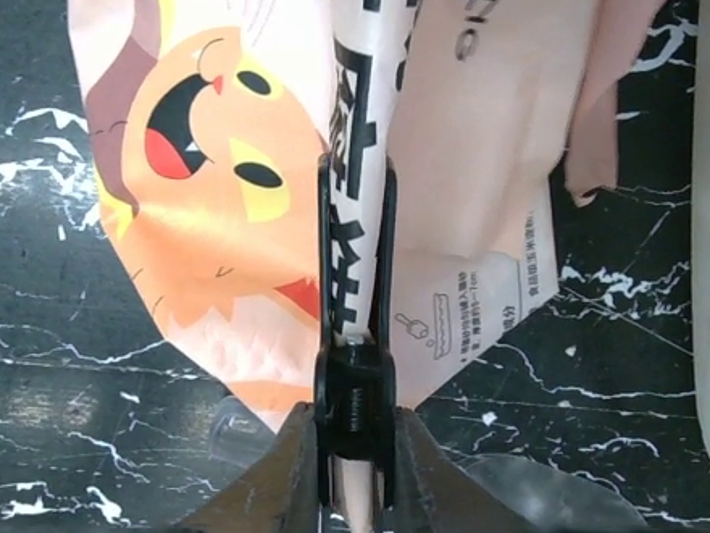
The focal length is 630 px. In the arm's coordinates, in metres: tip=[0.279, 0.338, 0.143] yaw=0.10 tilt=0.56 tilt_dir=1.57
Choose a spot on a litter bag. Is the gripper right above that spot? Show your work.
Litter bag: at (202, 189)
Spot straight below the gripper: (361, 423)
Error right in the image ≈ -0.042 m
Error up in the image ≈ 0.050 m
Image right, in the arm's axes = (cos(yaw), sin(yaw)) = (cos(0.10), sin(0.10)) = (0.995, 0.100)
Image up, in the arm's axes = (-sin(yaw), cos(yaw)) = (-0.100, 0.995)
Move = error right × image right + error up × image up = -0.042 × (0.995, 0.100) + 0.050 × (-0.100, 0.995) = (-0.047, 0.046) m
Target = tip + move = (0.279, 0.338) + (-0.047, 0.046) = (0.232, 0.384) m
Distance to move = √((-0.047)² + 0.046²) = 0.066 m
Lined up (within 0.02 m)? 0.066 ≥ 0.02, so no
